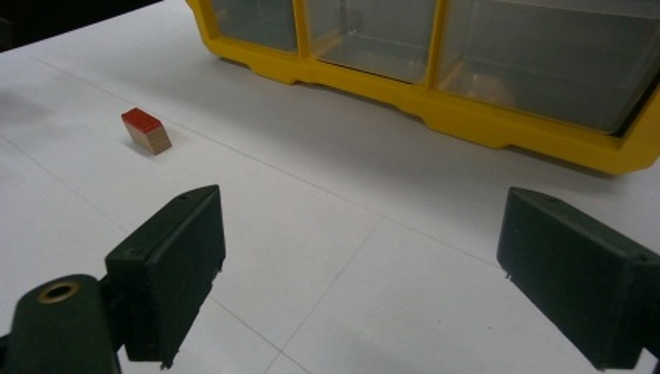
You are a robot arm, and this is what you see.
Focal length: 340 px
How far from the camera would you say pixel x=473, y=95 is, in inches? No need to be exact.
That's 9in.
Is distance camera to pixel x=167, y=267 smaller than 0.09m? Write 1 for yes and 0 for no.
1
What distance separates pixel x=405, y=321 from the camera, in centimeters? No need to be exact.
16cm.
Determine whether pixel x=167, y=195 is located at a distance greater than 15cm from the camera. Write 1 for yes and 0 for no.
1
